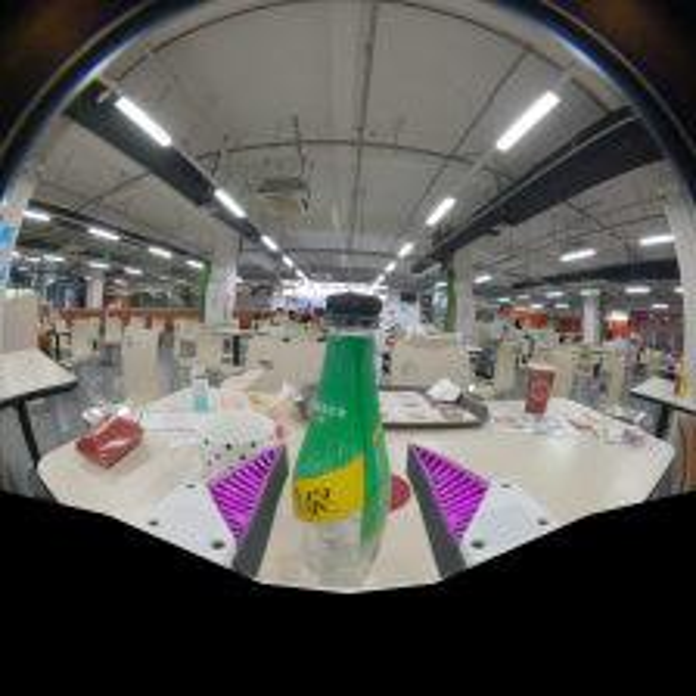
How far into the scene is point (187, 187), counting from the camera?
2.94 m
In this picture, how far from the camera is the dark red cup at (539, 386)?
0.55 m
closer to camera: the flat tray at (427, 405) or the white table at (529, 467)?
the white table
nearer the camera? point (271, 163) or point (243, 312)
point (271, 163)
Camera distance of point (573, 424)?
0.46 m
Who is nearer to the camera, point (386, 181) or point (284, 122)?
point (284, 122)
How far away from the viewer does point (156, 234) sit?
5.15 m
